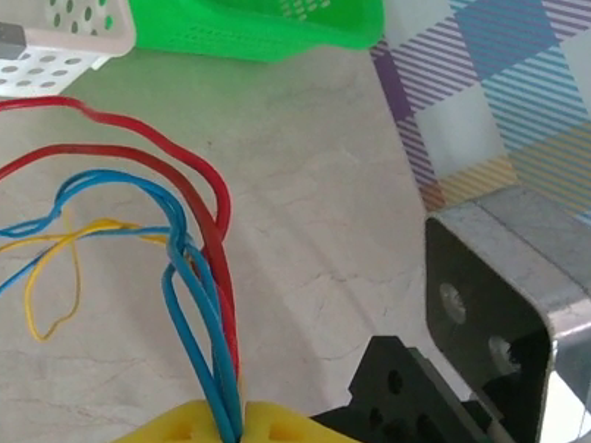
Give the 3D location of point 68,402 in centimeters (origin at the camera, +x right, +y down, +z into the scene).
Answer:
(-12.2, 9.8, 29.8)

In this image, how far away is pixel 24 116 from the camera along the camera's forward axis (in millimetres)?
327

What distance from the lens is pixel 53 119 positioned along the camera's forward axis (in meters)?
0.341

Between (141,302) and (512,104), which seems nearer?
(141,302)

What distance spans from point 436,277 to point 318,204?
0.381m

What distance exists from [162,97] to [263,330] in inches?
7.32

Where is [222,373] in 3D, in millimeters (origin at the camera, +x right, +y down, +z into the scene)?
(-11, 22, 82)

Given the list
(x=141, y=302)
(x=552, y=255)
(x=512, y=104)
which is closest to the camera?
(x=552, y=255)

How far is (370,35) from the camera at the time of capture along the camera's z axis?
0.469 m

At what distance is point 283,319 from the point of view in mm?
441

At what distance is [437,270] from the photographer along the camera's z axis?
0.442 feet

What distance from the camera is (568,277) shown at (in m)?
0.108

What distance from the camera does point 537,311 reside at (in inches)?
4.15

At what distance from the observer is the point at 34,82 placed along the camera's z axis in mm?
310

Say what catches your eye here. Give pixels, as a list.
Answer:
- cables (203, 307)

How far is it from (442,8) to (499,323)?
658 mm

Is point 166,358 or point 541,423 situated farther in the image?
point 166,358

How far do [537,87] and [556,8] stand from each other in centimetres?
8.2
